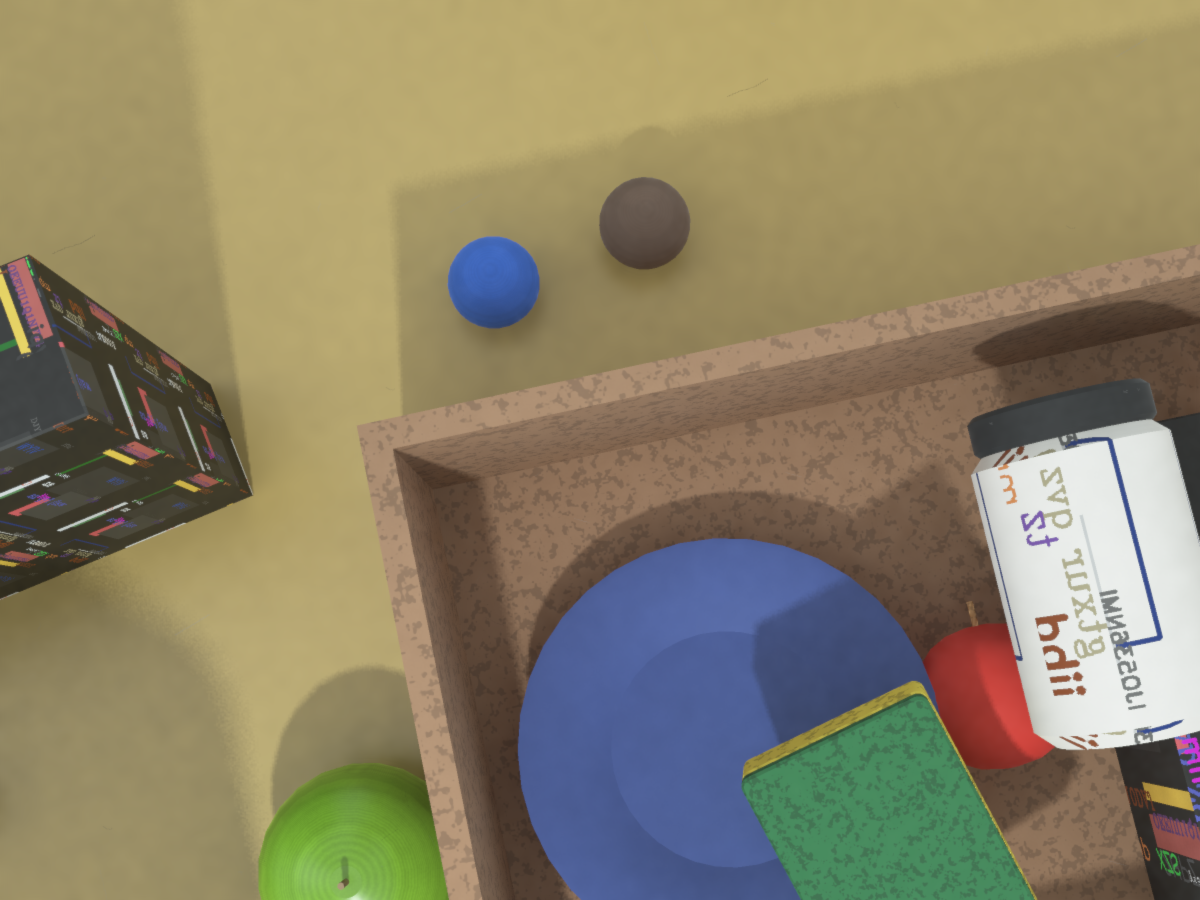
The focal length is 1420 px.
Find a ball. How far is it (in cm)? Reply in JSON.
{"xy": [644, 223], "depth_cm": 59.9}
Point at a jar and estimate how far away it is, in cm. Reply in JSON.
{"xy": [1094, 563], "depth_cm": 48.0}
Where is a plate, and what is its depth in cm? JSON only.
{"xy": [691, 713], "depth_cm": 57.5}
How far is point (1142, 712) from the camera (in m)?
0.474
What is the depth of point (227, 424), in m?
0.626
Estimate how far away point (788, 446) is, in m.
0.620
